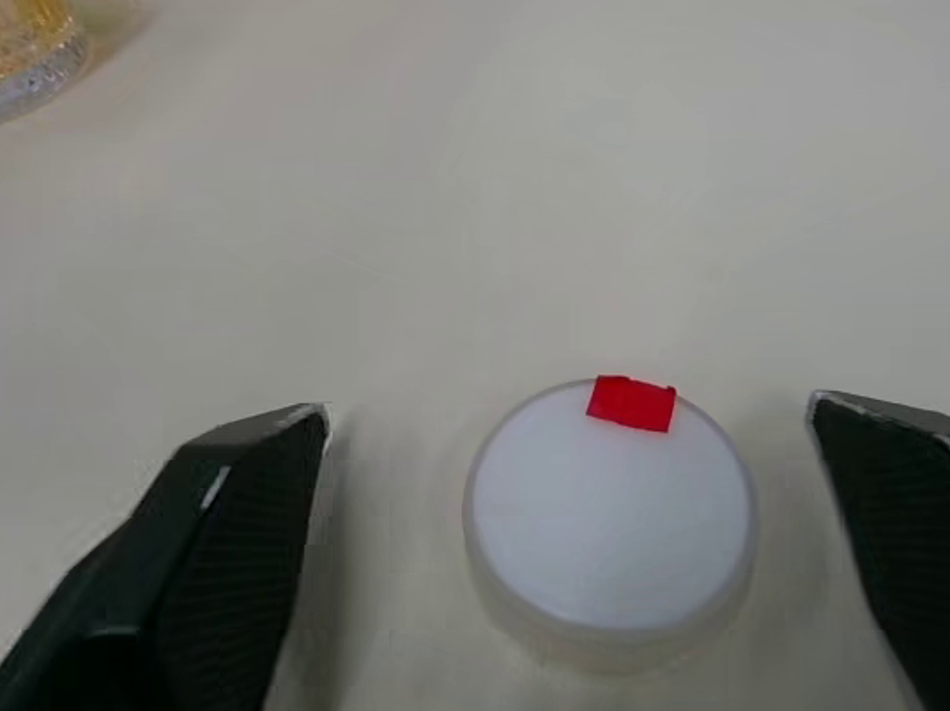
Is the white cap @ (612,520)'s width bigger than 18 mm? yes
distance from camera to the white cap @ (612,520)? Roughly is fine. 8 cm
